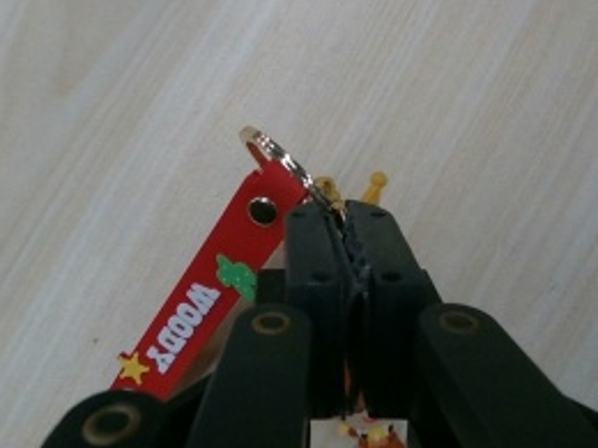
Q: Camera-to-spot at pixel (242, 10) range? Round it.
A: 7 in.
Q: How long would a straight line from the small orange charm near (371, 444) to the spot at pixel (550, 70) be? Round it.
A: 6 in.
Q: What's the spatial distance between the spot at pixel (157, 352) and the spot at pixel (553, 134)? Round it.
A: 6 in.
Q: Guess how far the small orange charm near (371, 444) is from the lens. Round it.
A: 7 in.
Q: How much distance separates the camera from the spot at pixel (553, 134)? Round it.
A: 7 in.
